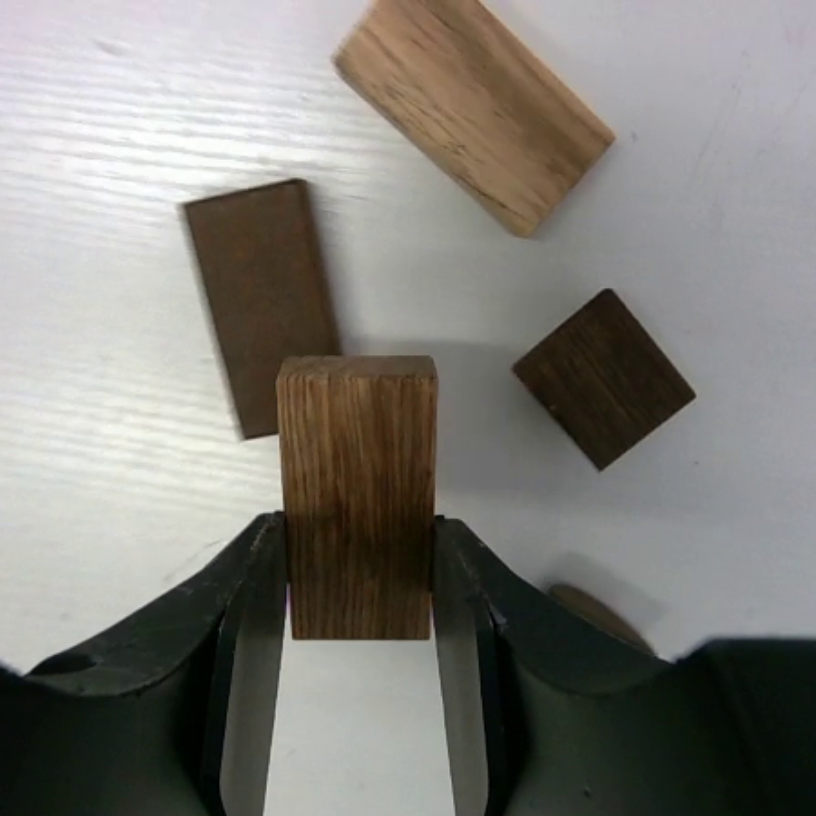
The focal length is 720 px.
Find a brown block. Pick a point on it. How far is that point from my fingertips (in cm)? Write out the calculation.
Where the fingertips would meet: at (358, 532), depth ≈ 14.9 cm
Brown block: at (601, 372), depth ≈ 17.0 cm
Ahead = object depth - fingertip depth = 17.0 - 14.9 = 2.1 cm
Right of the fingertips ≈ 5.8 cm
Down from the fingertips ≈ -3.5 cm
Distance = sqrt(ahead^2 + right^2 + down^2) = sqrt(2.1^2 + 5.8^2 + (-3.5)^2) = 7.1 cm
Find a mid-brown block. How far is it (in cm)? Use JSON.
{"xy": [358, 416], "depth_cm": 13.6}
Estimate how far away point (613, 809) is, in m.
0.049
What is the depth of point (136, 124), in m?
0.173
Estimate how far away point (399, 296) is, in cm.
18.3
